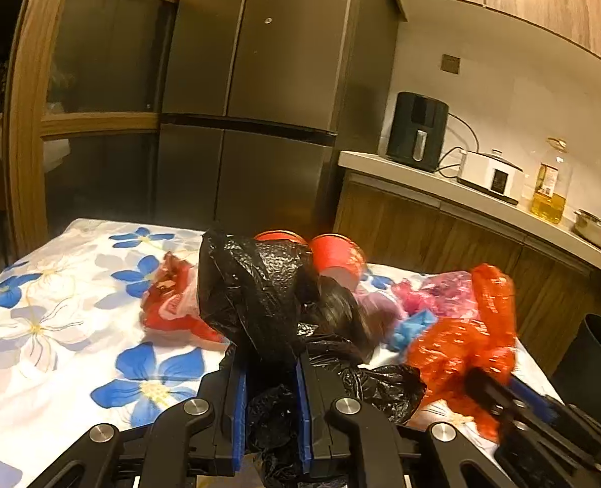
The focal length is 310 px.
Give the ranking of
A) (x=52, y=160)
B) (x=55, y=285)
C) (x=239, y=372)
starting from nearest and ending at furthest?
(x=239, y=372) < (x=55, y=285) < (x=52, y=160)

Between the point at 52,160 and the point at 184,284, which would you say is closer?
the point at 184,284

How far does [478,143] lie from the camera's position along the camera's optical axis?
120.2 centimetres

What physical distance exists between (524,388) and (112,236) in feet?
1.696

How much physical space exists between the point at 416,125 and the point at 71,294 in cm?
119.8

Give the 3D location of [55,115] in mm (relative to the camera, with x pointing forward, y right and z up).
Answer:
(732, -783, 453)

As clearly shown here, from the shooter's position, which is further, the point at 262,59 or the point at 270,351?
the point at 262,59

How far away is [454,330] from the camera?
0.552 feet

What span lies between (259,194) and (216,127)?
0.283 m

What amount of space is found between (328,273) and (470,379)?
8.26 inches

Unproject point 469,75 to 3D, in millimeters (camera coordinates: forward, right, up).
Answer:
(1141, 790, 788)

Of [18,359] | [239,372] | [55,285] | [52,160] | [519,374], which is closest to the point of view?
[239,372]

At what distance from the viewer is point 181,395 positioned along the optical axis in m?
0.193

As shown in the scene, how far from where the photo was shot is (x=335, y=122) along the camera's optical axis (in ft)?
2.789

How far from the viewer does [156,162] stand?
1.165 m

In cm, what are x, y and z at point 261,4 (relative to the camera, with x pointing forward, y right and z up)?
(78.0, -10.0, 77.2)

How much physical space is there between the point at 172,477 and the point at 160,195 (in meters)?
1.272

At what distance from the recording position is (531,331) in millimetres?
802

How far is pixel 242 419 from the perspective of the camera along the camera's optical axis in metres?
0.069

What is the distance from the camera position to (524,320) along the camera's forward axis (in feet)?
2.651

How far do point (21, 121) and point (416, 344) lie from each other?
3.600ft

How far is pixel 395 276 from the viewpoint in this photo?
52.3 cm

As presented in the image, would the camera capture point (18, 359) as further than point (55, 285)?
No
